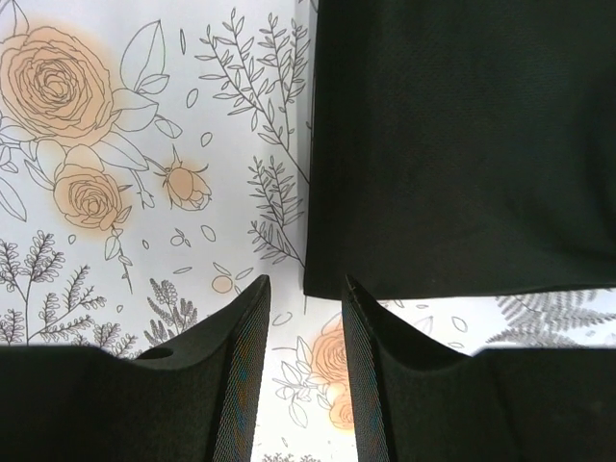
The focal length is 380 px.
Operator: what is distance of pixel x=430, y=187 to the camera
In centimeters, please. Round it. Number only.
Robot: 16
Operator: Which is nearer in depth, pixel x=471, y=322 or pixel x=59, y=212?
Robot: pixel x=59, y=212
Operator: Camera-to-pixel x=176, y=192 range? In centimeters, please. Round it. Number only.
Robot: 15
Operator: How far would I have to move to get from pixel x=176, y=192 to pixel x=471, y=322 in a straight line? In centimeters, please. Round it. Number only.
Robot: 16
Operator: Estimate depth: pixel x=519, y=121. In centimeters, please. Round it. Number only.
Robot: 15
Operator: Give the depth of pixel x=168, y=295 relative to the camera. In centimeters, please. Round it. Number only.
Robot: 17
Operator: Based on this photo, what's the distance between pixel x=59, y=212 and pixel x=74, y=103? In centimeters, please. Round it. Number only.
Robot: 4
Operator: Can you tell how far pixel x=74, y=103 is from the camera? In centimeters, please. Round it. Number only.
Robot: 14
